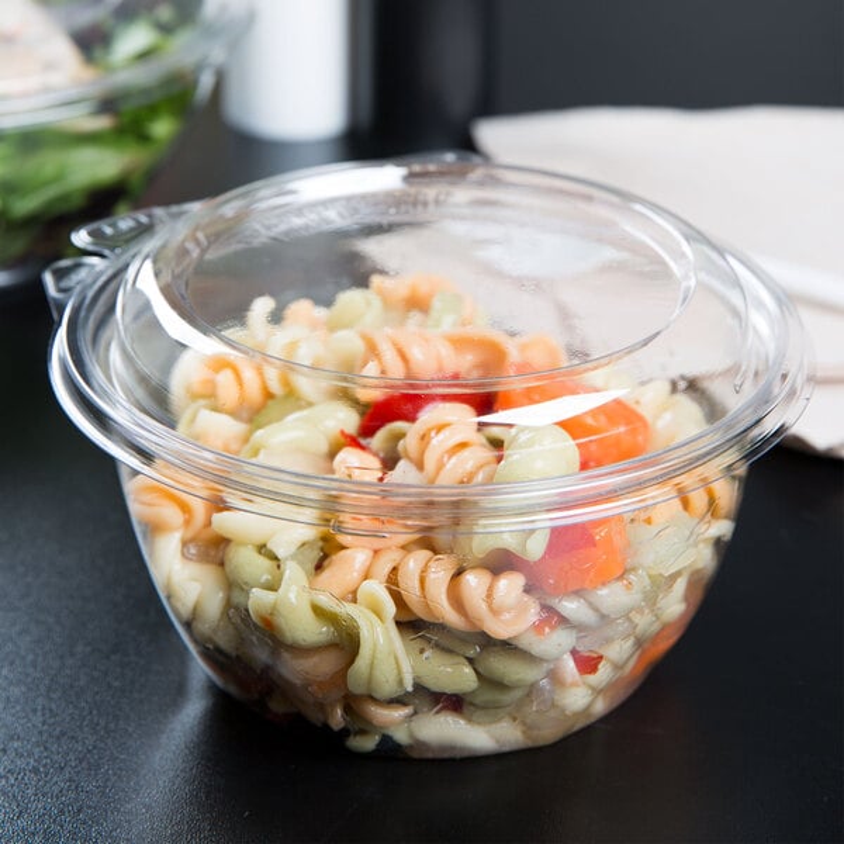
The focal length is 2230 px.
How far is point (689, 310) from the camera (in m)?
0.420
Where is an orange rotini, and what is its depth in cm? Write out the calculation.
Location: (435, 590)
Edge pixels: (325, 564), (536, 612)
Apparent size = √((536 - 325)² + (612 - 564)²) = 216 px
Actual size ≈ 3.7 cm
Distance = focal length × actual size / apparent size = 2230 × 3.7 / 216 = 38.2 cm
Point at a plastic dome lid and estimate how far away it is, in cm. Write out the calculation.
Location: (495, 260)
Edge pixels: (51, 294), (799, 339)
Apparent size = √((799 - 51)² + (339 - 294)²) = 749 px
Actual size ≈ 14.4 cm
Distance = focal length × actual size / apparent size = 2230 × 14.4 / 749 = 42.9 cm
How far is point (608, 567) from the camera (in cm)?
38.9
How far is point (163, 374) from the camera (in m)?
0.413
